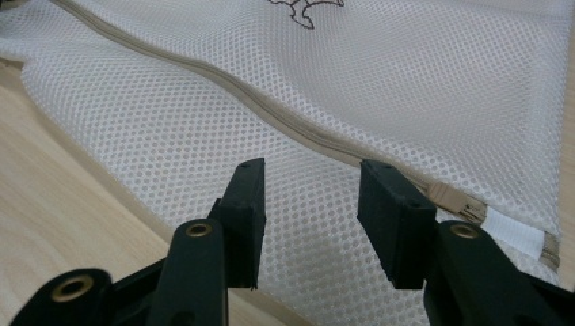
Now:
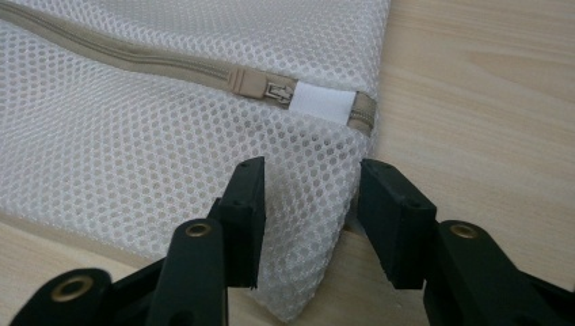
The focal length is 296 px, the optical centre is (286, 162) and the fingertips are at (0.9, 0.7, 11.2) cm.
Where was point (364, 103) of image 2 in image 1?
[551, 244]
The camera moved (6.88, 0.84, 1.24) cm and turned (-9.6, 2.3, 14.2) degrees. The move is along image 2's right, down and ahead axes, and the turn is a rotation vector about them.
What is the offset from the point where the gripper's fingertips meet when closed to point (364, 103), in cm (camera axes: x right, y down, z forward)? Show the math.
Match in image 1: (551, 244)
Lens distortion: small
Corrected for the turn = (551, 244) rotated by (9.6, -2.3, -14.2) degrees = (532, 129)
Shift in x = 532 - 364 = 168 px
Pixels from centre = 532 - 286 = 246 px
Depth = (focal length * move right - pixels from centre * move ahead) / shift = (296 * 6.88 - 246 * 1.24) / 168 = (2036.48 - 305.04) / 168 = 1731.44 / 168 = 10.3 cm
Right of the camera = (x - centre x) * depth / focal length = (364 - 286) * 10.3 / 296 = 2.7 cm
Down from the camera = (y - centre y) * depth / focal length = (103 - 162) * 10.3 / 296 = -2.1 cm
From the fingertips = (right, down, depth) - fingertips = (2.7, -2.1, 10.3) - (0.9, 0.7, 11.2) = (1.8, -2.8, -0.9) cm
Between the fingers? no
